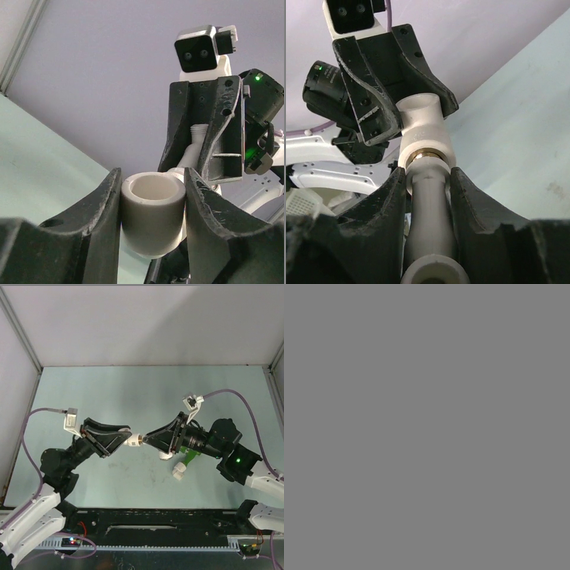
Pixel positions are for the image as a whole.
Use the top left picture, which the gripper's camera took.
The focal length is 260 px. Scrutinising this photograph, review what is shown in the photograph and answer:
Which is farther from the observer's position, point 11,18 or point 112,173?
point 11,18

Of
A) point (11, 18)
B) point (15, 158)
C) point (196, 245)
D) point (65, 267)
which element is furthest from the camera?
point (11, 18)

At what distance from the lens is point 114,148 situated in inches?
35.45

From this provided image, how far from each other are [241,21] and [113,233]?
79.3 centimetres

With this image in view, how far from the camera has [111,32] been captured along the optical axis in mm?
820

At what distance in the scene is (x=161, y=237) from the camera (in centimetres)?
12.3

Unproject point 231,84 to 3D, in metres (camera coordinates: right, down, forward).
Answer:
(0.087, -0.055, 0.239)

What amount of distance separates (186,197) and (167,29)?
755mm

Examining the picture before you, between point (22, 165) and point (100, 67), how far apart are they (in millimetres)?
405

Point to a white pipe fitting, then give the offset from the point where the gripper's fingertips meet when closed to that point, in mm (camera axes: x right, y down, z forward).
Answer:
[152,210], offset (-4, 14, -31)

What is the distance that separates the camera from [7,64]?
35.49 inches

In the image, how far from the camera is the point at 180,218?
0.414 ft

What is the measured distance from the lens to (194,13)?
749mm

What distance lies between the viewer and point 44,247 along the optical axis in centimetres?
4.5

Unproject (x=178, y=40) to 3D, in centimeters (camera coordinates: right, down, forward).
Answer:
(3.9, -10.6, 26.4)

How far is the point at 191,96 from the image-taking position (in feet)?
0.86

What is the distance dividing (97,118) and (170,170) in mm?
720
